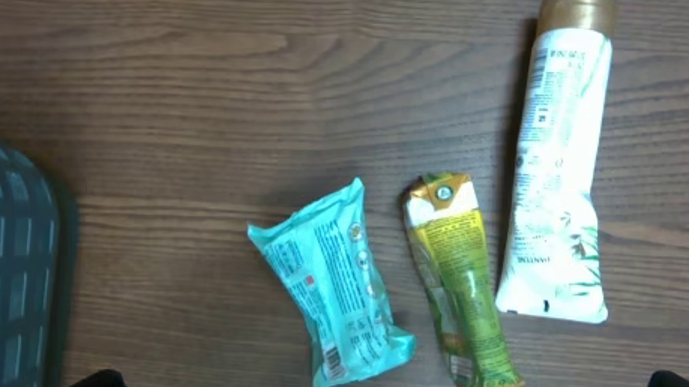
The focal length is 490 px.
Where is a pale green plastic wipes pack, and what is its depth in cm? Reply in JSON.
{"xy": [315, 248], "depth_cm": 31.6}
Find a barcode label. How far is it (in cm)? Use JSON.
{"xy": [332, 354], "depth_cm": 31.8}
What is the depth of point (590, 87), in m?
0.301
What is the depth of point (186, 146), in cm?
35.1
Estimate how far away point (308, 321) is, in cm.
32.0
